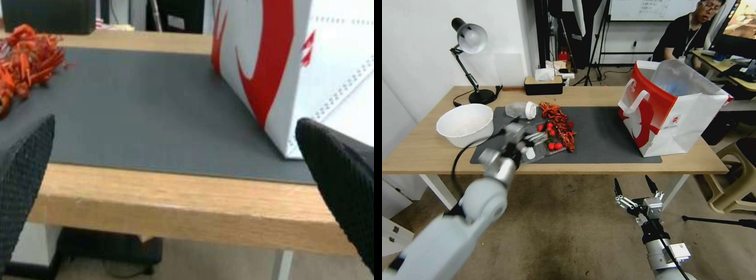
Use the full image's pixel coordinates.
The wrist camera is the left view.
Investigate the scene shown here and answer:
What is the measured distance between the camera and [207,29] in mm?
2721

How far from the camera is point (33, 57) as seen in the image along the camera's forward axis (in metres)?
0.418

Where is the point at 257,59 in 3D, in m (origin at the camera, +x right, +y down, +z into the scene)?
(0.073, -0.064, 0.317)

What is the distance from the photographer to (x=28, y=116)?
311 mm

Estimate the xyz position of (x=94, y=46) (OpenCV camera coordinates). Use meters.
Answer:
(-0.203, -0.154, 0.618)

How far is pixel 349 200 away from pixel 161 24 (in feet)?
9.389

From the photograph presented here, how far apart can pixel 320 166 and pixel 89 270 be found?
3.816 ft

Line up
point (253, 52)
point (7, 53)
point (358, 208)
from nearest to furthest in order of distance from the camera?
point (358, 208)
point (253, 52)
point (7, 53)

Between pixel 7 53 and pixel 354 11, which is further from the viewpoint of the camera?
pixel 7 53

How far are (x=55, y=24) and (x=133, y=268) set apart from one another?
76.4cm

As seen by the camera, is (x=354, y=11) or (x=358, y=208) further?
(x=354, y=11)

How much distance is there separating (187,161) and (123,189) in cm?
6.4

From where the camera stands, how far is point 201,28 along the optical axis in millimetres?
2627

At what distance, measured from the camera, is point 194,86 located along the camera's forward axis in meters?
0.432

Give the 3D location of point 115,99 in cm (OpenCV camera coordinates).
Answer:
(-9.2, -3.9, 36.8)

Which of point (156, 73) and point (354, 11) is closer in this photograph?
point (354, 11)

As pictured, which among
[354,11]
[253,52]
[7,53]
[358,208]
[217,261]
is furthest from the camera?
[217,261]

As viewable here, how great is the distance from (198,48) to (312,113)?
1.398ft

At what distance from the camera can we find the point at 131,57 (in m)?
0.553

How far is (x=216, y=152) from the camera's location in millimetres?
281

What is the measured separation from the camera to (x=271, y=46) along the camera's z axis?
0.289 meters

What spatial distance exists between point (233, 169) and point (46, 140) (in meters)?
0.176

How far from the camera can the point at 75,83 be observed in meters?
0.409
